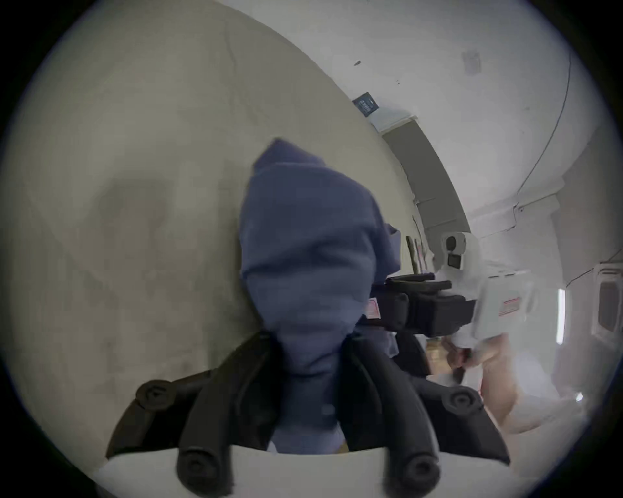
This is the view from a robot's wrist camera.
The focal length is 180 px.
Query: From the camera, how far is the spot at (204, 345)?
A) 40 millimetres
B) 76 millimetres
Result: B
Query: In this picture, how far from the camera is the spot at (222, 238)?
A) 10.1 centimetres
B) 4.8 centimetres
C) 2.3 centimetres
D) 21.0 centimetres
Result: A
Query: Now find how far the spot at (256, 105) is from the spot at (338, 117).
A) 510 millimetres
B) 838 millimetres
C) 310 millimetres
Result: C
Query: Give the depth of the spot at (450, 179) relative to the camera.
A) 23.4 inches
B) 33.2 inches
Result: B
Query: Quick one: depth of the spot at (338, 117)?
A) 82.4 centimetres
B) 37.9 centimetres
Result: B
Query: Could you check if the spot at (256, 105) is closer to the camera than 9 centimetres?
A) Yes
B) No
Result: B
